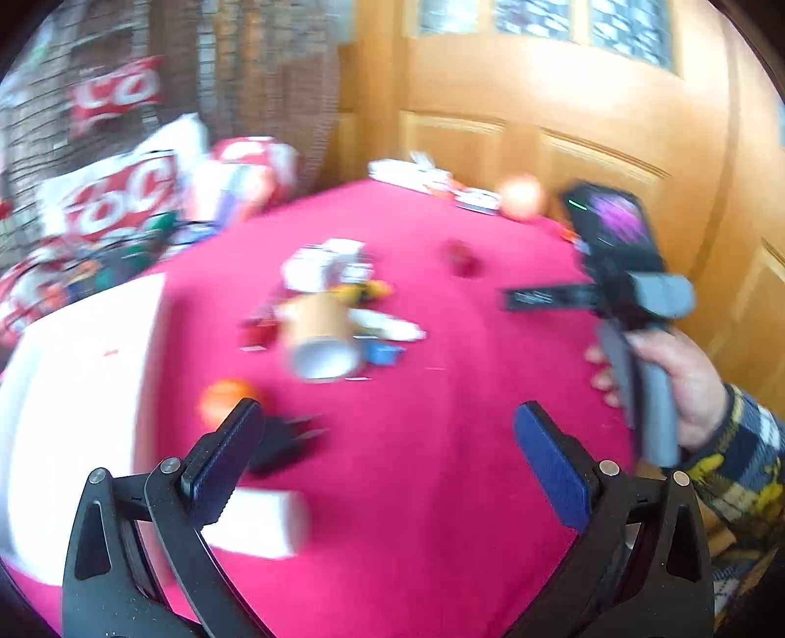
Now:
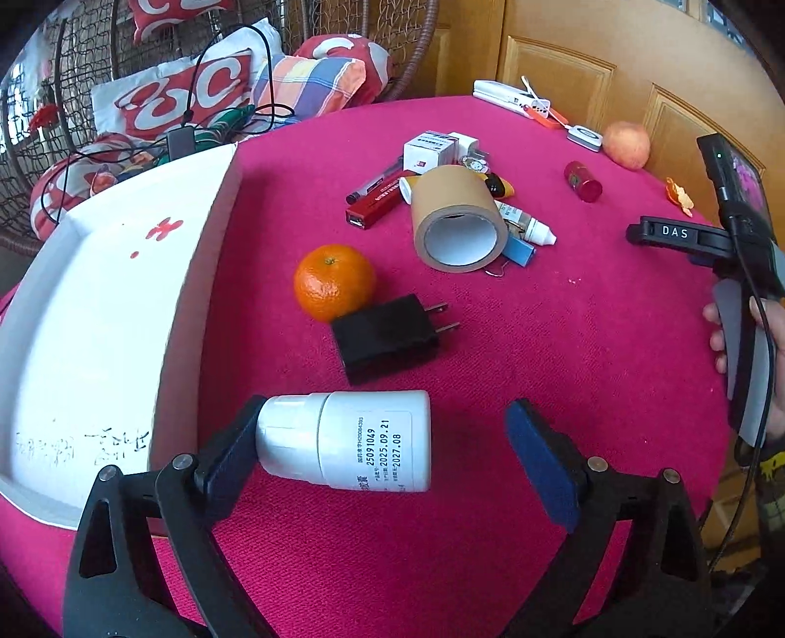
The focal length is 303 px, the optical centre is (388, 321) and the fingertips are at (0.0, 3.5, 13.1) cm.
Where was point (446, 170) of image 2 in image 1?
[310, 302]
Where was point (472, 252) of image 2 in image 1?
[338, 367]
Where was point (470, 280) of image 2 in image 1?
[341, 388]
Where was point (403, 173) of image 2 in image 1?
[290, 293]
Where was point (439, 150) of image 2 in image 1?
[320, 266]
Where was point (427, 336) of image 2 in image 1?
[295, 445]
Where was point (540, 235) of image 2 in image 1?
[407, 333]
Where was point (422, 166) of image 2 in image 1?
[306, 283]
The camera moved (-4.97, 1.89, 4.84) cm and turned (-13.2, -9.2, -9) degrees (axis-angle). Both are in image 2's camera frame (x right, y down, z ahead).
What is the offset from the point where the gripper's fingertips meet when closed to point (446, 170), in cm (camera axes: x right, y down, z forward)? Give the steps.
In image 1: (310, 302)
Lens distortion: too large to triangulate
Depth by eye: about 15.8 cm
Right of the camera: about 3.4 cm
Down from the camera: about -8.7 cm
From the fingertips = (right, down, depth) - fingertips = (3.4, -8.7, 15.8) - (0.0, 3.5, 13.1) = (3.4, -12.2, 2.7) cm
Between the fingers? no
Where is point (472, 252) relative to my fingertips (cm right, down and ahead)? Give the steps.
In image 1: (338, 367)
Lens distortion: small
Corrected for the turn = (338, 367) rotated by (13.2, 9.2, 9) degrees = (386, 292)
Disparity in x = 386 - 472 = -86 px
Pixels from centre = 386 - 388 = -2 px
Depth = (focal length * move right - pixels from centre * move ahead) / disparity = (303 * (-4.97) - (-2) * 4.84) / (-86) = (-1505.91 - (-9.68)) / (-86) = -1496.23 / (-86) = 17.4 cm
Right of the camera: about 5.0 cm
Down from the camera: about -4.1 cm
From the fingertips = (right, down, depth) - fingertips = (5.0, -4.1, 17.4) - (0.0, 3.5, 13.1) = (5.0, -7.6, 4.3) cm
Between the fingers? no
